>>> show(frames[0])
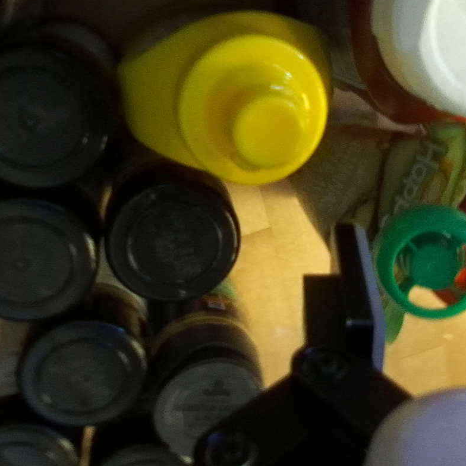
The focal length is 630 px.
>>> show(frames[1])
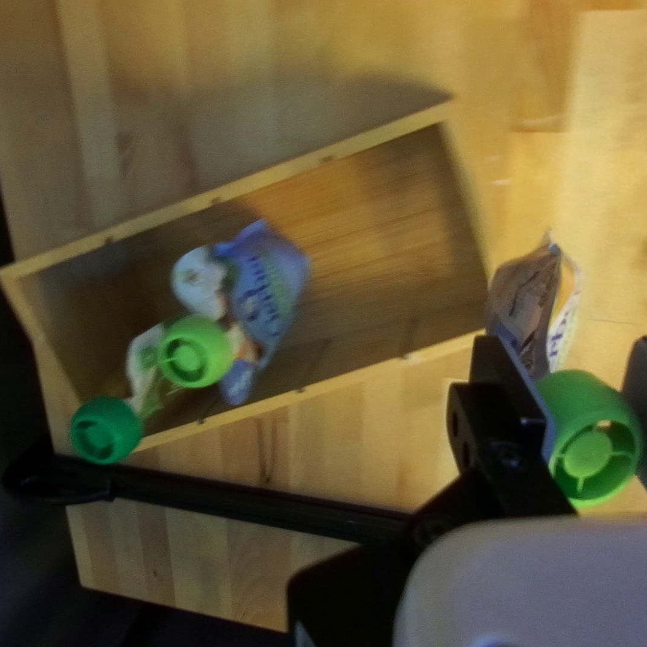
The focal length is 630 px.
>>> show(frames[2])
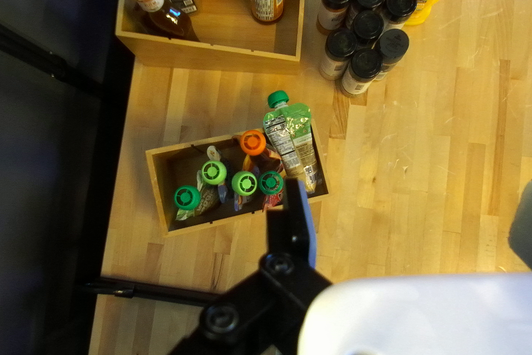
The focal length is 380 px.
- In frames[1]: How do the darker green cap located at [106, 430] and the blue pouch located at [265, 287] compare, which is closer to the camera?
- The darker green cap
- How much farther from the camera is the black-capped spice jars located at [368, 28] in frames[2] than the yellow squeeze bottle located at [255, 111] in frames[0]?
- 40 centimeters
